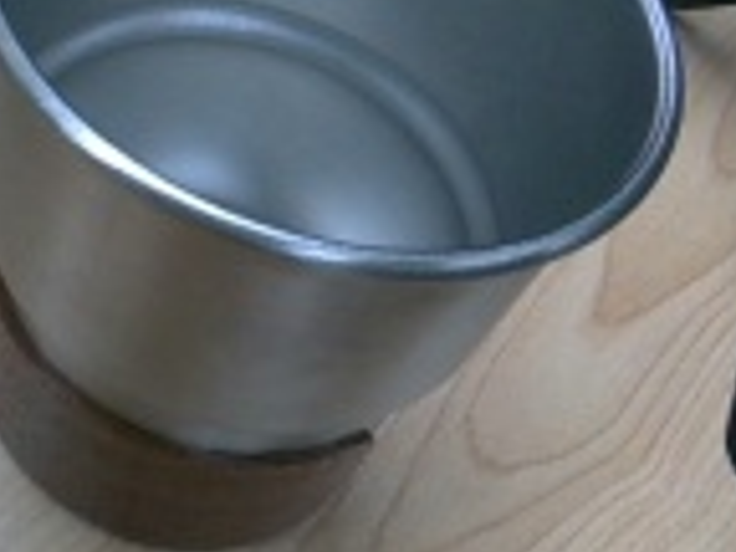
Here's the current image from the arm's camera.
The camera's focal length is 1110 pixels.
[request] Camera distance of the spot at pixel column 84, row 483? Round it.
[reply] The range from the camera to the spot at pixel column 84, row 483 is 6 in.
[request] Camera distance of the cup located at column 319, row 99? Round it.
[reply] The range from the camera to the cup located at column 319, row 99 is 7 in.
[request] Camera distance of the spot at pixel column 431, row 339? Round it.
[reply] The range from the camera to the spot at pixel column 431, row 339 is 5 in.
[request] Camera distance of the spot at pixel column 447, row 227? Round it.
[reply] The range from the camera to the spot at pixel column 447, row 227 is 7 in.
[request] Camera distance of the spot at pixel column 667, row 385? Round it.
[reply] The range from the camera to the spot at pixel column 667, row 385 is 8 in.
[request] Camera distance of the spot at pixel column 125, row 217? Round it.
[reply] The range from the camera to the spot at pixel column 125, row 217 is 4 in.
